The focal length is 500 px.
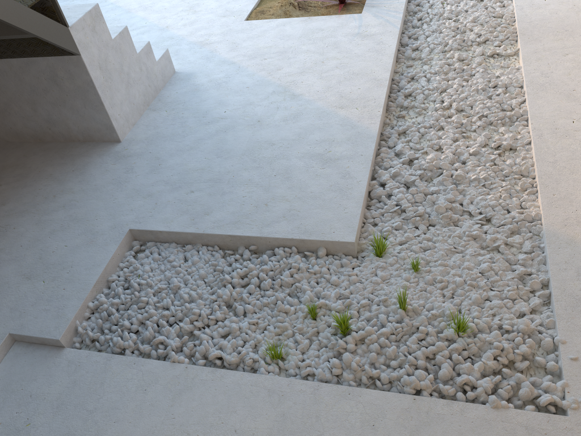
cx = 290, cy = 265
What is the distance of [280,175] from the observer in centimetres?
275

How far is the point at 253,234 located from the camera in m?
2.46

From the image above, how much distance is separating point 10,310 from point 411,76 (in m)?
2.84

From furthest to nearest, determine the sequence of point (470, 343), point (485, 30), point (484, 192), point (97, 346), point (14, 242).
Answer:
point (485, 30)
point (14, 242)
point (484, 192)
point (97, 346)
point (470, 343)

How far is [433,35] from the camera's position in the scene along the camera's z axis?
379 centimetres

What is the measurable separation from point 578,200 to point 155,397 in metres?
2.10

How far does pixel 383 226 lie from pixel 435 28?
2240 millimetres

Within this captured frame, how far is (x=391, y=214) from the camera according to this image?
252cm

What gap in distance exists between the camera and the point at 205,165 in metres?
2.93

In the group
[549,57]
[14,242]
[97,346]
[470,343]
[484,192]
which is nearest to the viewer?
[470,343]

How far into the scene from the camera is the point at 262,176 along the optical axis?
2772mm

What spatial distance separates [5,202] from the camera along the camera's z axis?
9.78 ft

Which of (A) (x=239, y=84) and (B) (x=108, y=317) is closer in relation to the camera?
(B) (x=108, y=317)

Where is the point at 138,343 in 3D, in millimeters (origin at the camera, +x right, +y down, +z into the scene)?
(-673, 346, 2212)

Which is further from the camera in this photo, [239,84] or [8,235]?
[239,84]

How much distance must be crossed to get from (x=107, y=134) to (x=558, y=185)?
2653mm

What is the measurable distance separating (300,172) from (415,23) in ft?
6.84

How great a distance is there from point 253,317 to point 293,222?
1.77ft

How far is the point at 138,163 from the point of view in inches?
120

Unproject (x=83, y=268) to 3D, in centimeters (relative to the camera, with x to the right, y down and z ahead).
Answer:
(-103, 2, 248)

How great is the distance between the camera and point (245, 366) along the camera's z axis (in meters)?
2.05

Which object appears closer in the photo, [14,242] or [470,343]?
[470,343]

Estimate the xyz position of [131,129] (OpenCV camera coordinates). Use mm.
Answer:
(-1061, -911, 3351)
